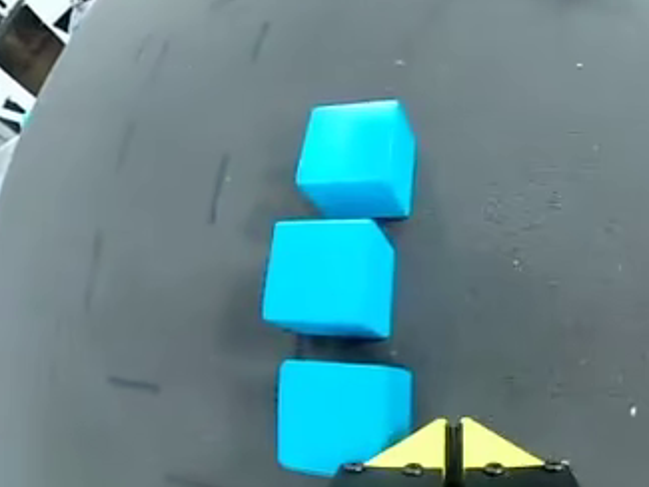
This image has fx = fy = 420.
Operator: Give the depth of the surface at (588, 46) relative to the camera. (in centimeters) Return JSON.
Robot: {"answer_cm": 14.1}
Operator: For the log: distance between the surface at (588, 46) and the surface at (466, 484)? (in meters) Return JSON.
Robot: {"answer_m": 0.175}
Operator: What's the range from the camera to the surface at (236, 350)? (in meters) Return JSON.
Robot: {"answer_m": 0.154}
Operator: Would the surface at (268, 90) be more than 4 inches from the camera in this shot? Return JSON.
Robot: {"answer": true}
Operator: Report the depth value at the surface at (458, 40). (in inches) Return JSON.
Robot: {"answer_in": 6.5}
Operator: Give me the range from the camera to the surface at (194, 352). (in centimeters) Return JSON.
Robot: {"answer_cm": 16.2}
